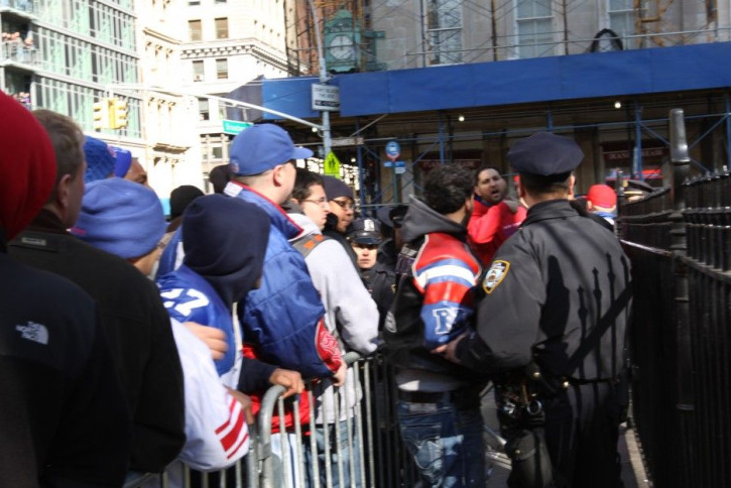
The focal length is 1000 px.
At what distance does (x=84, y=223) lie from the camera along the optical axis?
10.4 feet

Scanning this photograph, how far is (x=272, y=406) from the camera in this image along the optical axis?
12.1ft

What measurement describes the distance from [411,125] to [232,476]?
26516 mm

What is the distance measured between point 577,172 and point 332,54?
8.43 metres

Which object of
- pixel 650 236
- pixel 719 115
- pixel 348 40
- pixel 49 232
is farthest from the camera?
pixel 348 40

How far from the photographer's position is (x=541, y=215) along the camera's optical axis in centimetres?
444

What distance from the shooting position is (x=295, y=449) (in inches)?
163

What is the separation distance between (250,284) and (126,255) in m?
0.51

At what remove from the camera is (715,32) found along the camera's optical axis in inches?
1114

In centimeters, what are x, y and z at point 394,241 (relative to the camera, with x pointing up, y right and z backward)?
(2, 21, -723)

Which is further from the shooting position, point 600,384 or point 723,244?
point 600,384

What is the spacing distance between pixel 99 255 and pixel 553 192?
8.10 feet

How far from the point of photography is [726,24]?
1116 inches

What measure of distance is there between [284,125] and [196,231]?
2873cm

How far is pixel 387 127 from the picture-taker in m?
29.9

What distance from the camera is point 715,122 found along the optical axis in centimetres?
2739

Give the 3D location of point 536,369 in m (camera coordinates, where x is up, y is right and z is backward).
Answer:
(-0.54, 0.74, -4.32)

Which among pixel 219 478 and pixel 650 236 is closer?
pixel 219 478

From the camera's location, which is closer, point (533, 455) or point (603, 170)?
point (533, 455)

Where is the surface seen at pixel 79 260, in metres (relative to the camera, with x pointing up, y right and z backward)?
(-0.04, -0.72, -2.53)

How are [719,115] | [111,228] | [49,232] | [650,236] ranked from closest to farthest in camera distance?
[49,232] → [111,228] → [650,236] → [719,115]

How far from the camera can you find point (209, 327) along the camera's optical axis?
3255 mm

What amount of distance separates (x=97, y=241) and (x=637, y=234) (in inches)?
181
